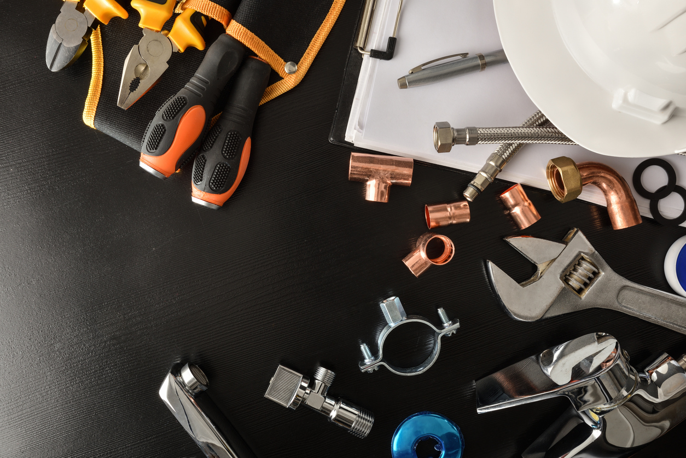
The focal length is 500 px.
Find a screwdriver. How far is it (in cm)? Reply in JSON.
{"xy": [230, 139], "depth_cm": 36.9}
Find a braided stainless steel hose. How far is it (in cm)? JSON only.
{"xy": [494, 136], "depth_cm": 35.0}
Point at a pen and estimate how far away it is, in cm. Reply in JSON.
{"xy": [450, 69], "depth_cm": 37.6}
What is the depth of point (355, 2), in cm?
39.4
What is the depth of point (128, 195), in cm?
39.6
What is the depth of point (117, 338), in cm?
40.1
